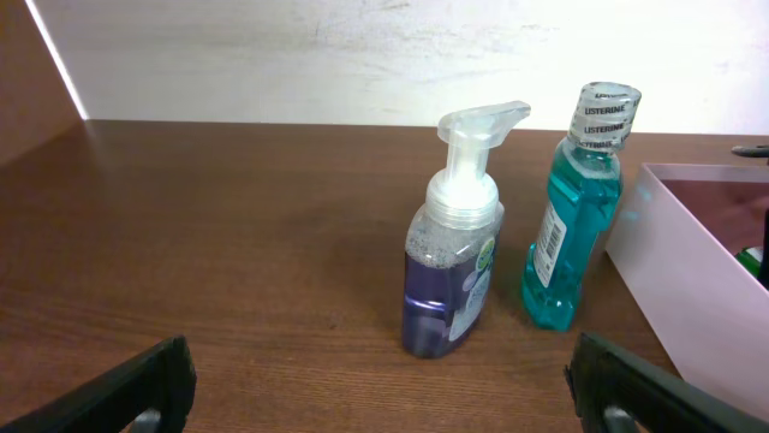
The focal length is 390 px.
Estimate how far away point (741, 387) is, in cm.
21.5
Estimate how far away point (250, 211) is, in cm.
42.7
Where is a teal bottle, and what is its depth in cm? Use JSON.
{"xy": [585, 173], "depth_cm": 23.3}
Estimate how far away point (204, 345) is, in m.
0.28
